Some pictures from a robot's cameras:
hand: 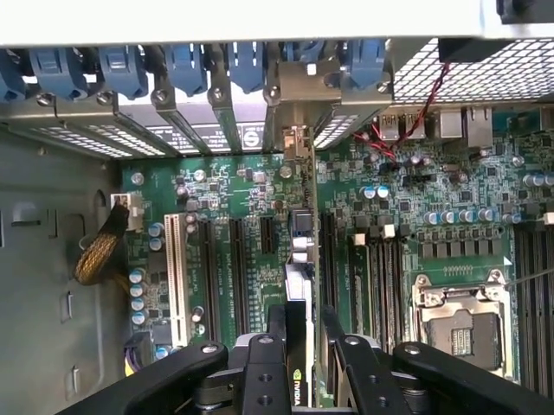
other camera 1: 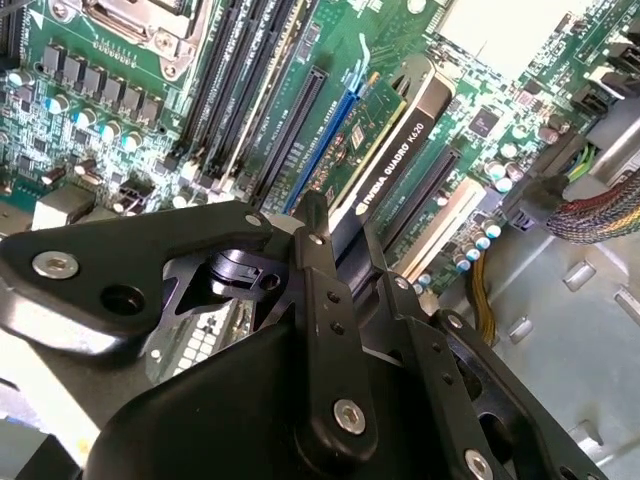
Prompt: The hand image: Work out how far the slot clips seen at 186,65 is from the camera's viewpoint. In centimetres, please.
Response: 10.8 centimetres from the camera.

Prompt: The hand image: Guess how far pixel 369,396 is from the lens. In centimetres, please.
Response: Its depth is about 7.7 centimetres.

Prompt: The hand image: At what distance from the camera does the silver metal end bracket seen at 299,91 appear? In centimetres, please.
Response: Its depth is about 12.4 centimetres.

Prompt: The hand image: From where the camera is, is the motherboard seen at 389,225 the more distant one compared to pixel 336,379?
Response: yes

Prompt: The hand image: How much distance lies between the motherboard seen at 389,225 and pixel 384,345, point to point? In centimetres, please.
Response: I get 8.7 centimetres.

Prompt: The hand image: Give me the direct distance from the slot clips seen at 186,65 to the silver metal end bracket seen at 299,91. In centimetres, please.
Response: Looks like 4.0 centimetres.

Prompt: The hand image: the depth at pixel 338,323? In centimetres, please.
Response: Somewhere near 13.4 centimetres.

